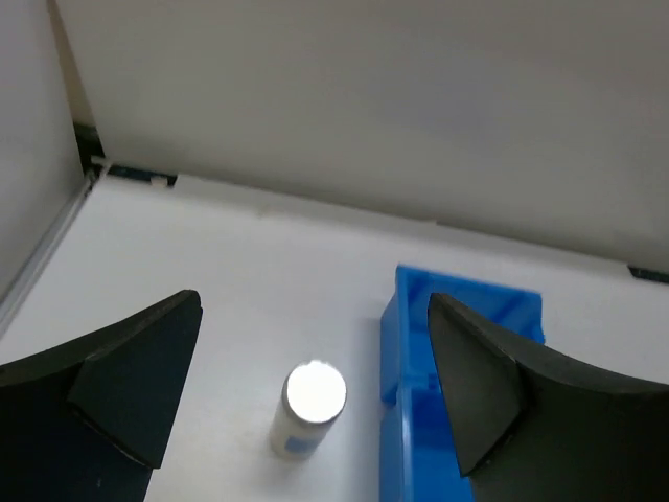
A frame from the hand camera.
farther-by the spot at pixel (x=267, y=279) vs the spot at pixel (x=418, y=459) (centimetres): 11.5
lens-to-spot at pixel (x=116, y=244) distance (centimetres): 59.1
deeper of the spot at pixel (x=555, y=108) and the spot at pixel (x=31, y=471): spot at pixel (x=555, y=108)
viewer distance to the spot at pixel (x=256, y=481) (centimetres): 44.5
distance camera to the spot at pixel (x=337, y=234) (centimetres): 68.8
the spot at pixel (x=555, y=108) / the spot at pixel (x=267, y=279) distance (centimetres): 48.5
